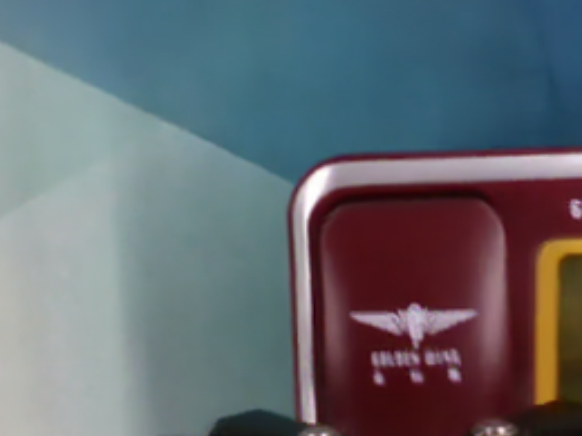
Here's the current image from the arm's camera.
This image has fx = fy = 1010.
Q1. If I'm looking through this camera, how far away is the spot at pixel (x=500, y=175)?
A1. 10.5 in

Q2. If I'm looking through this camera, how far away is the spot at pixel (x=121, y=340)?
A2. 13.7 in

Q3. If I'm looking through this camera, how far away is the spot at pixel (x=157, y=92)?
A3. 13.5 in

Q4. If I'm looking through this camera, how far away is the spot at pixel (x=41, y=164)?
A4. 13.6 in

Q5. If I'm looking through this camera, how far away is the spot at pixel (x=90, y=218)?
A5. 13.6 in

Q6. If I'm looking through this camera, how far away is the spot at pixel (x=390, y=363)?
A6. 11.0 in

